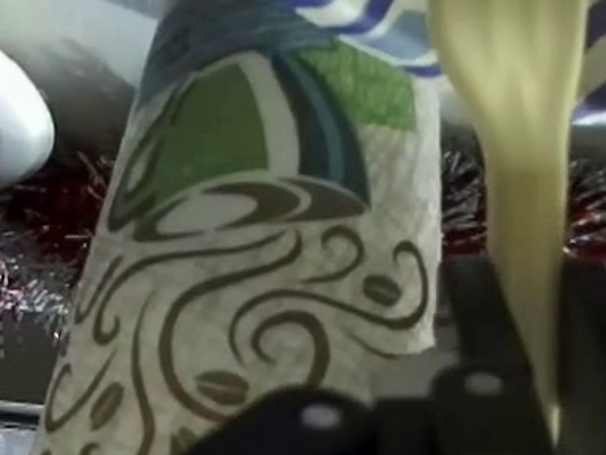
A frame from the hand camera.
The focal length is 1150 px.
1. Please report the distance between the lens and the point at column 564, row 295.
16.1 centimetres
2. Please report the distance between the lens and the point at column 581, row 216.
31.6 centimetres
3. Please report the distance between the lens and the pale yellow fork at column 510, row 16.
15.7 centimetres
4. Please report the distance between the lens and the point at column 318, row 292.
20.1 centimetres
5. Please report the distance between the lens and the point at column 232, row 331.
19.6 centimetres
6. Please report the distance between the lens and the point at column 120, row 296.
20.7 centimetres
